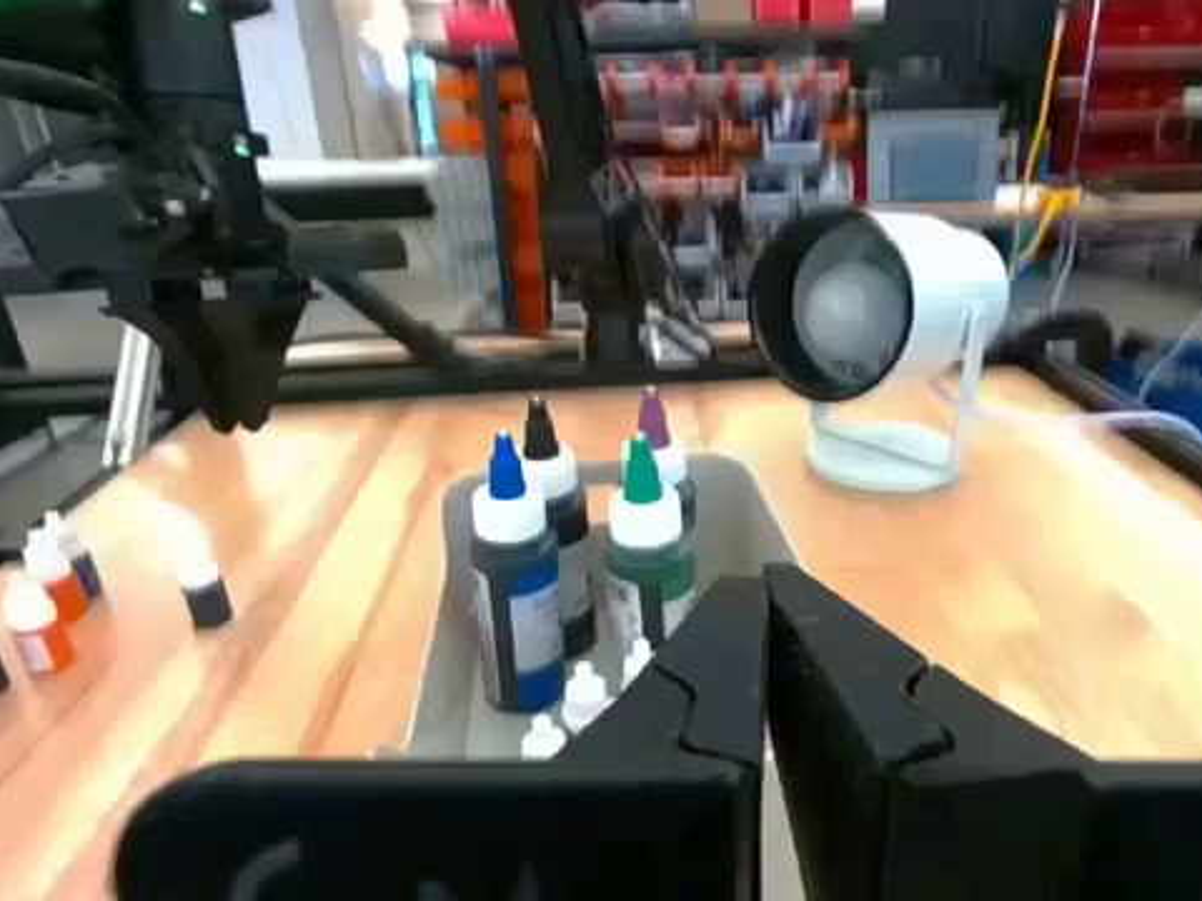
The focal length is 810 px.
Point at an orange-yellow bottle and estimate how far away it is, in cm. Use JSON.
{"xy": [46, 564], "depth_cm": 39.7}
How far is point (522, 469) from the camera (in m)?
0.31
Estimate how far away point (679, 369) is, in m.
0.71
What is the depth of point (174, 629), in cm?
40.3
